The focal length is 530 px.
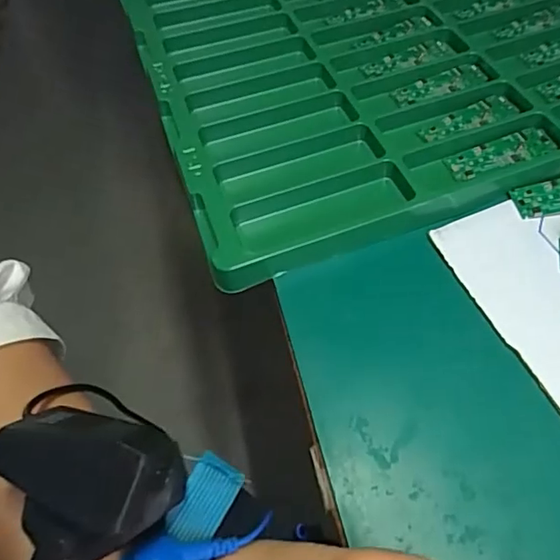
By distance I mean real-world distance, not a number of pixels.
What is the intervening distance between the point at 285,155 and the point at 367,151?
59 millimetres

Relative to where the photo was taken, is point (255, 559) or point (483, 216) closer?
point (255, 559)

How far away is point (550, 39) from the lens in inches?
15.73

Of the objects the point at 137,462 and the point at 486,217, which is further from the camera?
the point at 486,217

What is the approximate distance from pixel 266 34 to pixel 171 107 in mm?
117

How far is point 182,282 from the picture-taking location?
1.26m

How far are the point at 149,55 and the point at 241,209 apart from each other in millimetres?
216

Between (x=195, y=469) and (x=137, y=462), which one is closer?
(x=137, y=462)

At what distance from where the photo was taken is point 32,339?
0.30 m

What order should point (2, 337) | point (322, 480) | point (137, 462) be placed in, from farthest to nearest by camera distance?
point (2, 337), point (322, 480), point (137, 462)

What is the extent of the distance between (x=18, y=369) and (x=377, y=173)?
9.22 inches

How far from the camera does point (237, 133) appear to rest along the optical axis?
1.258ft

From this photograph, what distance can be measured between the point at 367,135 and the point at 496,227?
4.44 inches

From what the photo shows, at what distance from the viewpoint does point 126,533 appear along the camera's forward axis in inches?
7.24

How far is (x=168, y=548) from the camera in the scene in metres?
0.20

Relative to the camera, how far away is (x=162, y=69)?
0.42 metres

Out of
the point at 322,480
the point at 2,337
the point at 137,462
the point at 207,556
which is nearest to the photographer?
the point at 137,462

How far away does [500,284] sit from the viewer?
0.29m

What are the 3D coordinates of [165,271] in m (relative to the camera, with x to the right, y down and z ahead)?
(-0.275, -0.026, 1.328)

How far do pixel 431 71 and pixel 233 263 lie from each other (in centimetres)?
23.2

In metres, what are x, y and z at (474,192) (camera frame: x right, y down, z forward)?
(0.123, -0.056, 0.321)

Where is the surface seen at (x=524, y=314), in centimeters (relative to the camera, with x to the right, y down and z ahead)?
(13.4, 1.8, 28.2)

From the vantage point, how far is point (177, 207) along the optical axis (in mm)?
1662
